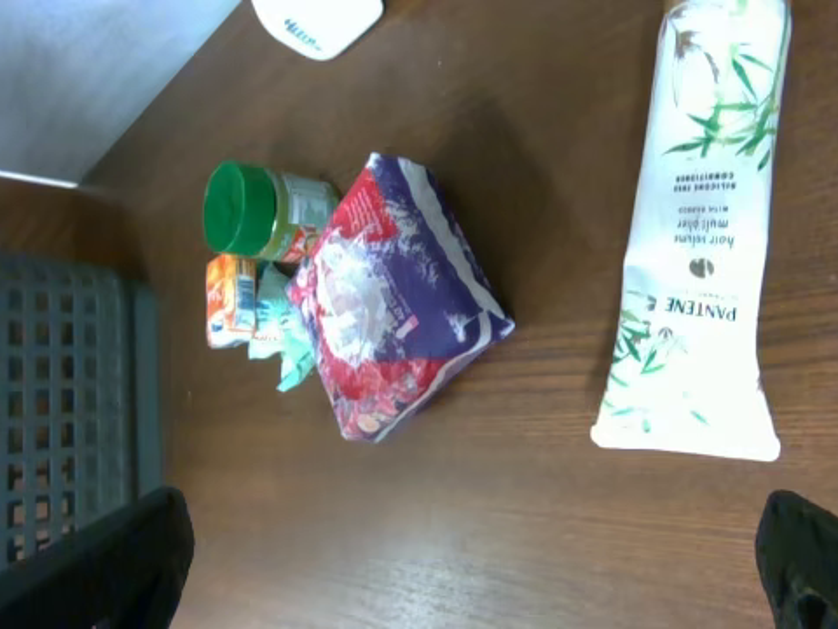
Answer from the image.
**Exercise: find the lateral displacement from the fingertips to the green-lidded jar.**
The left/right gap between the gripper fingers and the green-lidded jar measures 0.142 m to the left.

**Given the gripper's current pointing direction, how far ahead of the fingertips is the green-lidded jar?**
To be level with the green-lidded jar, the gripper must still advance 0.313 m.

